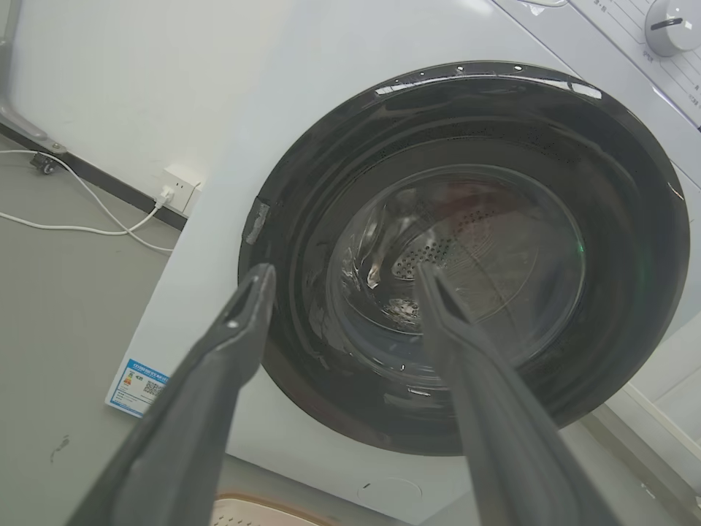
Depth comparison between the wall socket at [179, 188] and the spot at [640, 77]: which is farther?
The wall socket at [179, 188] is farther.
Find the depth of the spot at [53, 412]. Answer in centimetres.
Looks like 53.7 centimetres.
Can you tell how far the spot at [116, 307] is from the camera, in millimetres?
The camera is 748 millimetres from the spot at [116, 307].
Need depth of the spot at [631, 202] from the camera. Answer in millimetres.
Close to 363 millimetres.
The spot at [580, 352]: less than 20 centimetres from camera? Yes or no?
no
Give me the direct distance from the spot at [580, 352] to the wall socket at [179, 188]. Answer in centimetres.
roughly 103.6 centimetres
